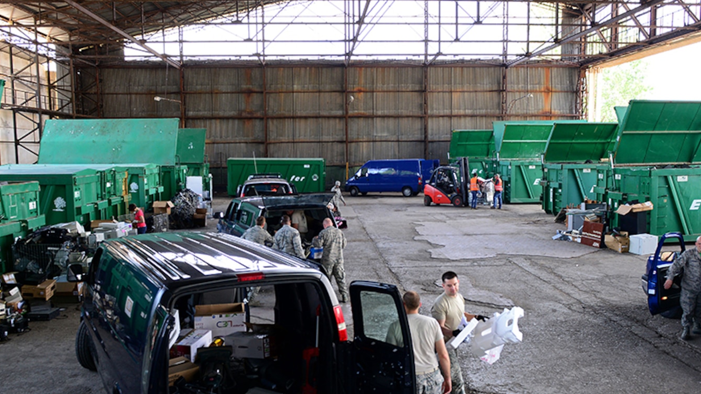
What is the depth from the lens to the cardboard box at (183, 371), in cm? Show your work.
Edges: (168, 371), (199, 371)
Actual size across the view ≈ 24.5 cm
Size in pixels = 199 - 168 = 31 px
Focal length ≈ 590 px
Distance from the camera = focal length × actual size / size in pixels = 590 × 24.5 / 31 = 466.3 cm
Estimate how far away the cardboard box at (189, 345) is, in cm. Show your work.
Edges: (171, 356), (211, 331)
Actual size across the view ≈ 39.5 cm
Size in pixels = √((211 - 171)² + (356 - 331)²) = 47 px
Distance from the camera = focal length × actual size / size in pixels = 590 × 39.5 / 47 = 495.9 cm
